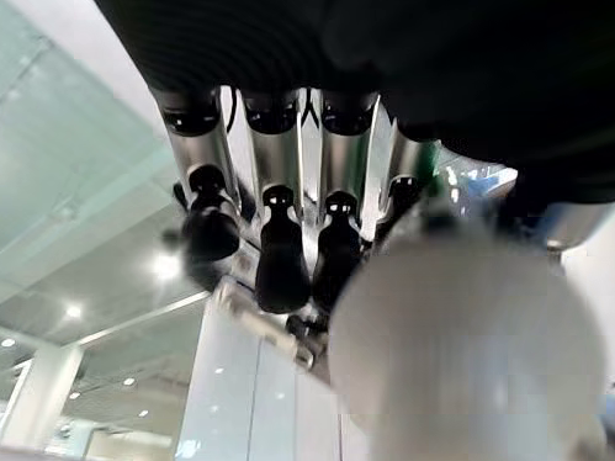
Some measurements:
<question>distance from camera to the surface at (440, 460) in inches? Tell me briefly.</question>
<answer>Close to 3.8 in.</answer>
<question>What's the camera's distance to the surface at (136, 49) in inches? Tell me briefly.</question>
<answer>It's 3.2 in away.</answer>
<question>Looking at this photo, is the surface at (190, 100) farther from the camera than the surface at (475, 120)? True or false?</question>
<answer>true</answer>
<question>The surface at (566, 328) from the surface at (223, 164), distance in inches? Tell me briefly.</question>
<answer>Close to 4.5 in.</answer>
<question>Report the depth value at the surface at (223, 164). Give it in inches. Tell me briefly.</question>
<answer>Somewhere near 5.0 in.</answer>
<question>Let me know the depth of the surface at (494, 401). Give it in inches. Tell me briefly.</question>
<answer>Roughly 3.9 in from the viewpoint.</answer>
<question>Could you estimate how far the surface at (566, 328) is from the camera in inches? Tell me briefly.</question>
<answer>It's roughly 4.3 in from the lens.</answer>
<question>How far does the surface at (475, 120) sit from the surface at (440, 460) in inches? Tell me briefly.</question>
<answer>Close to 3.4 in.</answer>
